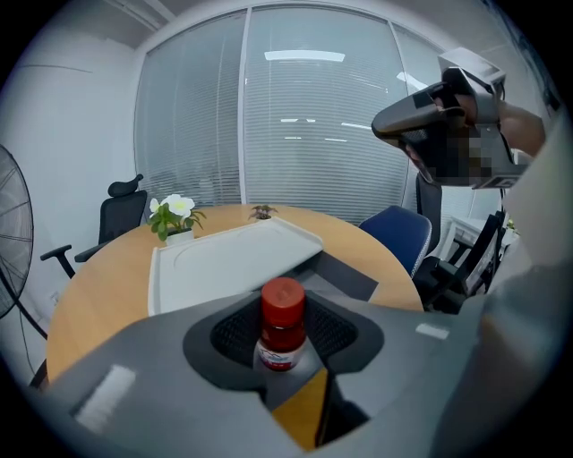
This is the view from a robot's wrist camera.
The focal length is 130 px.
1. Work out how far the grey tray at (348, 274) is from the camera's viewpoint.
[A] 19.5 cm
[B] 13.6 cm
[A]
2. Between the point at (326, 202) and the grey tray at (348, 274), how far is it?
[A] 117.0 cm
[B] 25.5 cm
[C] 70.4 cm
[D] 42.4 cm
[C]
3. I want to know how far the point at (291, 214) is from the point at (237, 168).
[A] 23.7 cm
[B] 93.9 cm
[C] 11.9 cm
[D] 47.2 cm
[D]
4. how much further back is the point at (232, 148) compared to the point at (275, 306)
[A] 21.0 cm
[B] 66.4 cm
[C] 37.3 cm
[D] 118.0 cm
[B]
